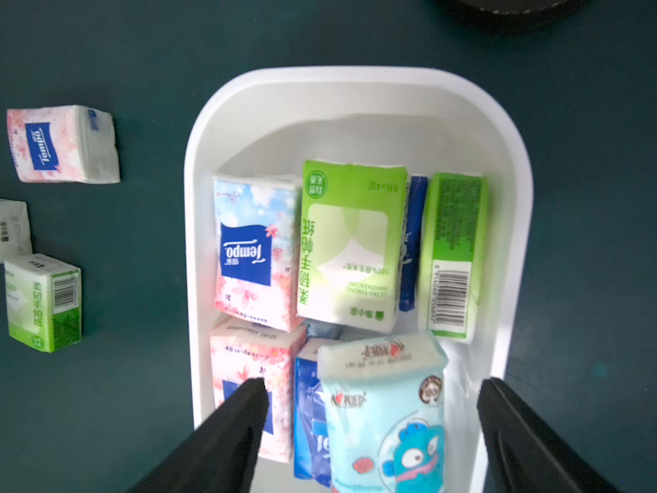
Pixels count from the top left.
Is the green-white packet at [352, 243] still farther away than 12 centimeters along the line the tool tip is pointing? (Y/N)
N.
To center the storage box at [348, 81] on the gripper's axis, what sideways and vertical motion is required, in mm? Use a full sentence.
To center the storage box at [348, 81] on the tool axis, the gripper moves 12 millimeters to the left and 93 millimeters up.
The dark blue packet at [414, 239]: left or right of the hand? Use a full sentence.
The side of the gripper that the dark blue packet at [414, 239] is on is the right.
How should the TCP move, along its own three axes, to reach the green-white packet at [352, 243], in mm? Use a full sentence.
In the end effector's own frame, reaching the green-white packet at [352, 243] takes a move of 10 millimeters to the left, 27 millimeters up and 60 millimeters forward.
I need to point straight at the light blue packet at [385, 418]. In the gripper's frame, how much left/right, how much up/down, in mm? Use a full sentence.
To line the gripper up with the light blue packet at [385, 418] in its own frame, it should move 5 millimeters to the right and 28 millimeters down.
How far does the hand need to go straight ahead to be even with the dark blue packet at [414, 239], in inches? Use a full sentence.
Moving straight along its axis, the tool tip reaches the level of the dark blue packet at [414, 239] after 2.7 inches.
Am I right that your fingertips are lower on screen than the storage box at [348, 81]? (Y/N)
Y.
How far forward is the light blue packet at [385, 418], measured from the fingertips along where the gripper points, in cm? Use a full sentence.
Moving straight along its axis, the tool tip reaches the level of the light blue packet at [385, 418] after 1.3 centimeters.
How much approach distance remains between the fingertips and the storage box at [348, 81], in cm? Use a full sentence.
The remaining forward travel before the fingers are even with the storage box at [348, 81] is 8.2 centimeters.
